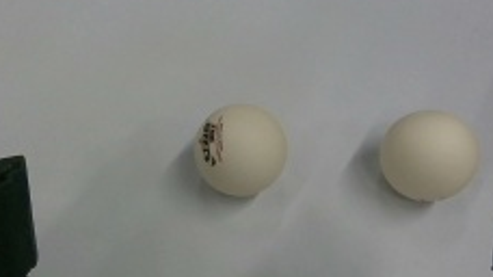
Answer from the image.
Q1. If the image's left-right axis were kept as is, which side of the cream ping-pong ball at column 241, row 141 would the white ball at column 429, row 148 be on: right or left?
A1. Right

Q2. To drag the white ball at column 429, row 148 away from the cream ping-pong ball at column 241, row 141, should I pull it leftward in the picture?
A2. No

